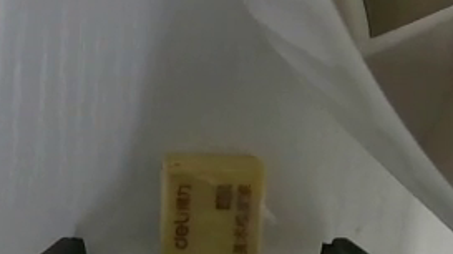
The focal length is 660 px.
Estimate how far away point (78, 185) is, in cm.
14.7
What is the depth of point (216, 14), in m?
0.139
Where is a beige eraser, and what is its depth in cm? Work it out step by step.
Position in the image: (209, 228)
Edge pixels: (161, 228), (261, 231)
Apparent size = √((261 − 161)² + (231 − 228)²) = 100 px
Real size ≈ 2.1 cm
Depth = focal length × real size ÷ apparent size = 660 × 2.1 ÷ 100 = 13.9 cm
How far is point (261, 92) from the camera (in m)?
0.144
